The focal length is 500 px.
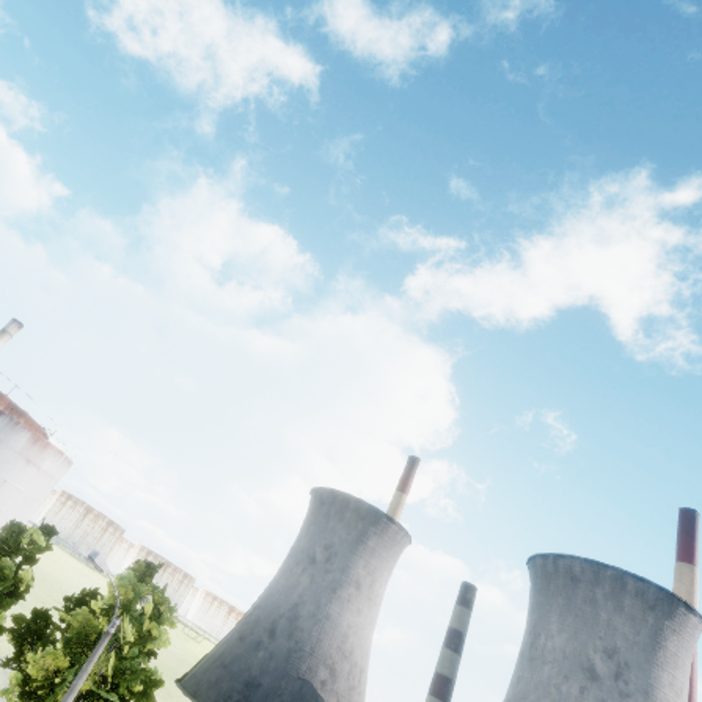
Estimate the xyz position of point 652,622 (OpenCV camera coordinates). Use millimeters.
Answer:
(41669, 37576, 79992)

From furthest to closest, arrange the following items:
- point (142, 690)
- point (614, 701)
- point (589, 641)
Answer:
point (589, 641) → point (614, 701) → point (142, 690)

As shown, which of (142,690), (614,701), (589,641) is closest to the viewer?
(142,690)

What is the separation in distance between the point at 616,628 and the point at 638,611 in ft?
13.6

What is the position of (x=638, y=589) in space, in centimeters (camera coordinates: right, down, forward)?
(4071, 3378, 8135)

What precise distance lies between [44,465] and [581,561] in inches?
3094

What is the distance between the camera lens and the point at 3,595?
2795 centimetres

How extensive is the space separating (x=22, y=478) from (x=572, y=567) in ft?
261

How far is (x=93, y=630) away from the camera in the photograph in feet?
72.7

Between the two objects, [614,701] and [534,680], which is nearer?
[614,701]

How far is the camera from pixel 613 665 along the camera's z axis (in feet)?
253

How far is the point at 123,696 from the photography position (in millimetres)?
20496

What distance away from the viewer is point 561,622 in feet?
272

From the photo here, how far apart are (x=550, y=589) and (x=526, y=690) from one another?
14.4 metres

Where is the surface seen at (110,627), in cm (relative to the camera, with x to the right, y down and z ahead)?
(-847, 944, 1763)

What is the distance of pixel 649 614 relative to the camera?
264 ft

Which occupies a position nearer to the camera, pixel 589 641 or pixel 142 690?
pixel 142 690

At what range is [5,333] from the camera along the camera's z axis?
5353cm

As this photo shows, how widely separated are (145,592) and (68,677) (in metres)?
4.64

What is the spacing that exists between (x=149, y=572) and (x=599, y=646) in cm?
7689

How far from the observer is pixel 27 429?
55937 millimetres

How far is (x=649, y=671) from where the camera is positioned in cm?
7716
